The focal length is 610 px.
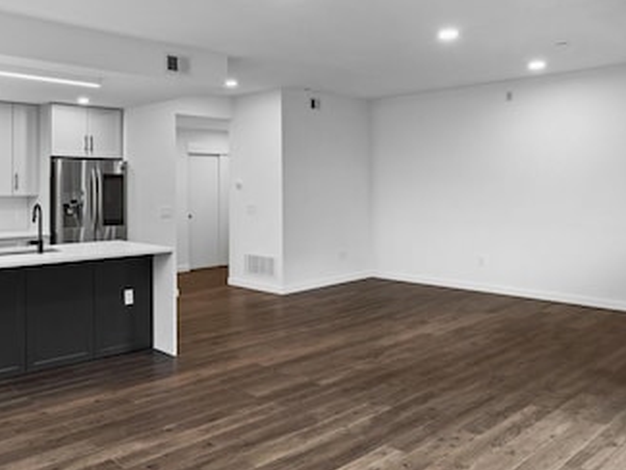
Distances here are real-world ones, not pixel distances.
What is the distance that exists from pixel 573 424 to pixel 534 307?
355 cm

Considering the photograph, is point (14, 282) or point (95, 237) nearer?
point (14, 282)

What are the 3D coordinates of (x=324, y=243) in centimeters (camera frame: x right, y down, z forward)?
(12, 10, 852)

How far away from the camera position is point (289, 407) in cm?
401

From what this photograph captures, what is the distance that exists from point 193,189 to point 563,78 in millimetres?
5612

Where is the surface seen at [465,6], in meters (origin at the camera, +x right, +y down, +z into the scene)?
(1.09, -1.68, 4.52)

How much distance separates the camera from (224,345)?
5432 millimetres

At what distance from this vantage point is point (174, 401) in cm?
402

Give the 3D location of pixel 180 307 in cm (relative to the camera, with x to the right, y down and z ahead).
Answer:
(-158, 84, 702)

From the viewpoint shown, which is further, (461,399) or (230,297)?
(230,297)

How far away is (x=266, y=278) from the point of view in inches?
318

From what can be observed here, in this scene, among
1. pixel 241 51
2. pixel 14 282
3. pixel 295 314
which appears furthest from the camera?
pixel 295 314

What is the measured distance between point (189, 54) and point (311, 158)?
3.01 meters

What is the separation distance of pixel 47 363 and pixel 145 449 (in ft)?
5.49

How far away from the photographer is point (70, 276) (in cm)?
462

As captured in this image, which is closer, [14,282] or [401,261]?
[14,282]

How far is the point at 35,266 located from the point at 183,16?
7.25 feet

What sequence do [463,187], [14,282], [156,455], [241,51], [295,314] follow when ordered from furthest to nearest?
1. [463,187]
2. [295,314]
3. [241,51]
4. [14,282]
5. [156,455]

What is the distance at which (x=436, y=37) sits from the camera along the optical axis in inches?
214

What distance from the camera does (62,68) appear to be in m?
4.65

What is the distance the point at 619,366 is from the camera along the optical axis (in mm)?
5226

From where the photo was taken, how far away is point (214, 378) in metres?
4.52

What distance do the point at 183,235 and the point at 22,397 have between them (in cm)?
598
